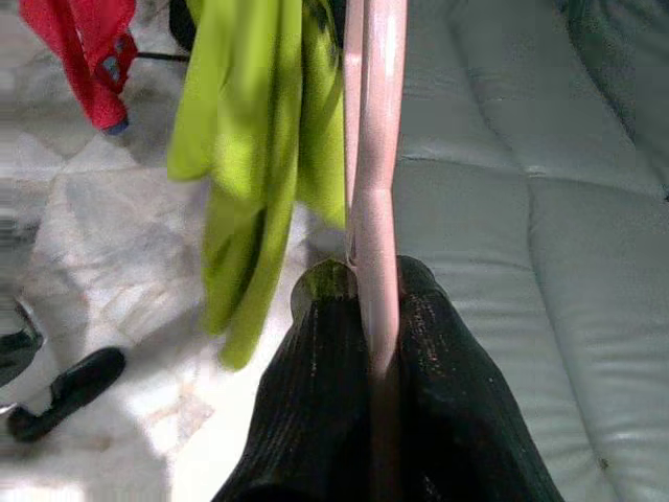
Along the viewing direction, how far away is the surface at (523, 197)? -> Its depth is about 59.1cm.
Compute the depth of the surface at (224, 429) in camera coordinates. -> Roughly 72.5cm from the viewpoint.
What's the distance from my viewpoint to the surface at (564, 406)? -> Around 43.8cm.
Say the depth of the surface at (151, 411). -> 72.3cm from the camera.
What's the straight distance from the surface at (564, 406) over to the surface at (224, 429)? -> They're about 53.6cm apart.
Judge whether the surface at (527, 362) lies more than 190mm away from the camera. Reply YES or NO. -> YES
